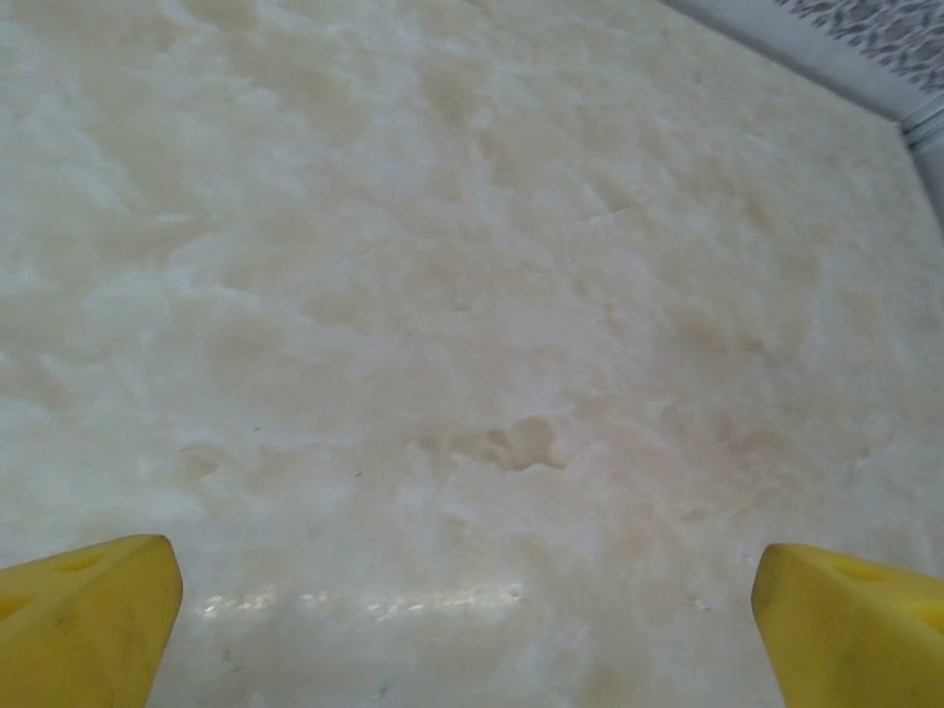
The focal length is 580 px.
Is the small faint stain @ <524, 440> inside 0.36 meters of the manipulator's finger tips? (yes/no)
yes
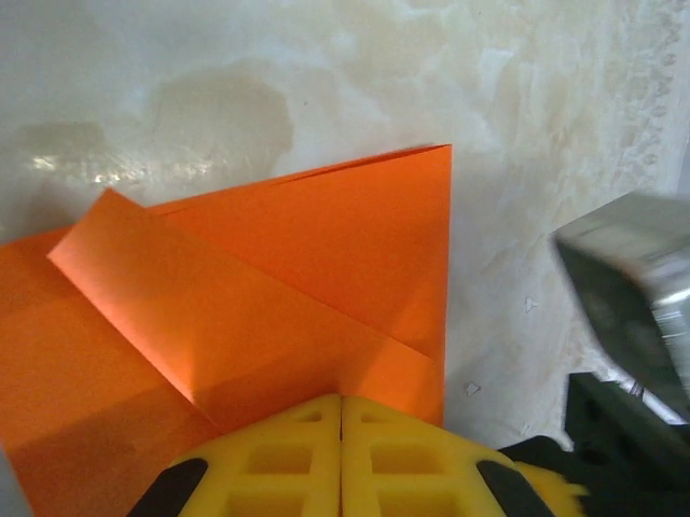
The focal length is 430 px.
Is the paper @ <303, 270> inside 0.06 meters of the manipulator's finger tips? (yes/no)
yes
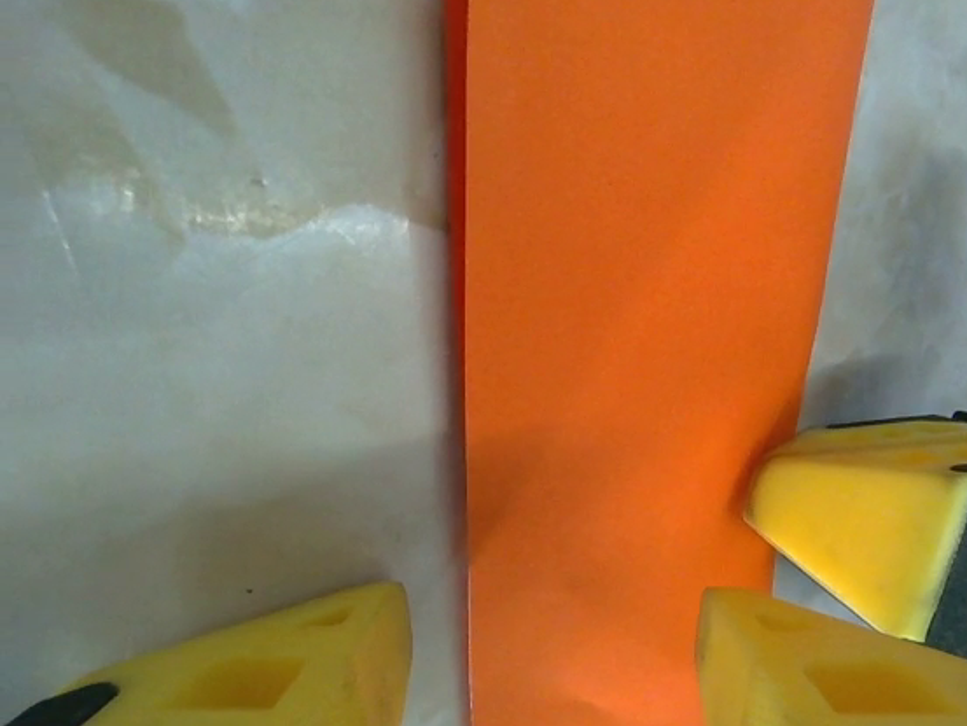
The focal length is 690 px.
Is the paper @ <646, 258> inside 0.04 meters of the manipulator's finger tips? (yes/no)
no
